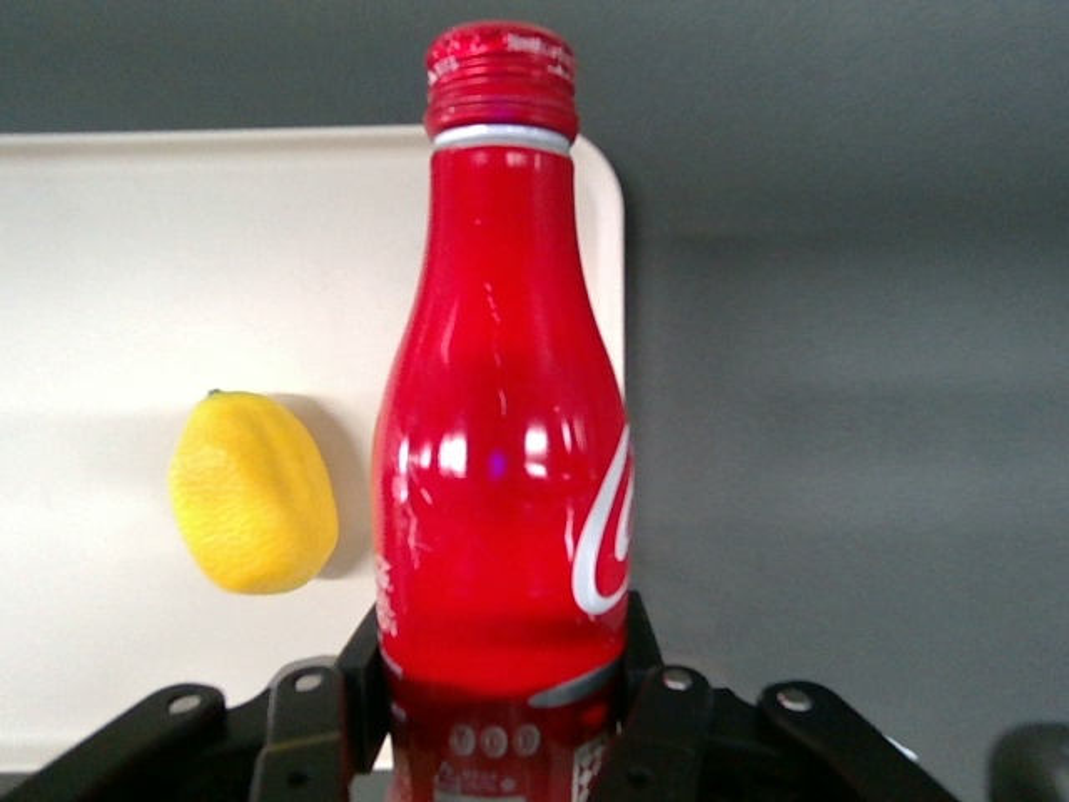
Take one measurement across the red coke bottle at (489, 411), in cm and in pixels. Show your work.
Physical size ≈ 4.3 cm
Endpoints: (381, 411), (623, 411)
Apparent size = 623 − 381 = 242 px
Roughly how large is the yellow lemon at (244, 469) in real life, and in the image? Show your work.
Physical size ≈ 7.9 cm
Endpoints: (226, 393), (275, 593)
Apparent size = √((275 − 226)² + (593 − 393)²) = 206 px
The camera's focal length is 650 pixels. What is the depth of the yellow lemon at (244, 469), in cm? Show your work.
Distance = focal length × physical size / apparent size = 650 × 7.9 / 206 = 24.9 cm
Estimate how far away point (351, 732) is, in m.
0.108
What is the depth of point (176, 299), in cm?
27.0
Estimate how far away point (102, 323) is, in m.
0.272
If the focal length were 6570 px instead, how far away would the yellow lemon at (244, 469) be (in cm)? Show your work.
Distance = focal length × physical size / apparent size = 6570 × 7.9 / 206 = 252.0 cm
